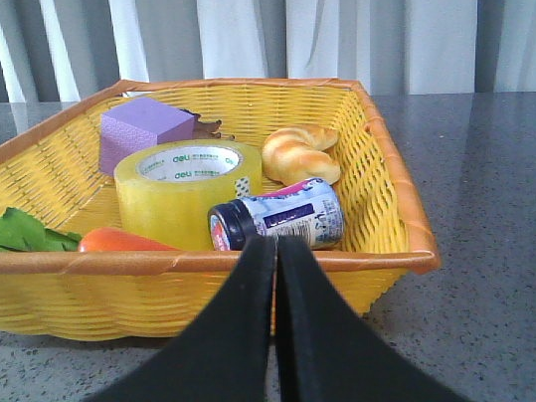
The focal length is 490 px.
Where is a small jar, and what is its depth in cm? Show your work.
Position in the image: (303, 210)
Opposite edges: (213, 241), (340, 206)
Size in the image = √((340 − 213)² + (241 − 206)²) = 132 px
Real size ≈ 8.9 cm
Depth = focal length × real size / size in the image = 490 × 8.9 / 132 = 33.0 cm
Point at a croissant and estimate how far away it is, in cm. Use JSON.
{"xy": [292, 153], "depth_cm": 42.8}
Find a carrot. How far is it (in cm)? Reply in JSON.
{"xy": [104, 238], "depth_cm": 28.5}
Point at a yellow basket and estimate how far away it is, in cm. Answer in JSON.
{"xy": [83, 297], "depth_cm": 23.8}
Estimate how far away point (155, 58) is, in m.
0.755
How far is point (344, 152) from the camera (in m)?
0.456
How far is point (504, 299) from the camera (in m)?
0.303
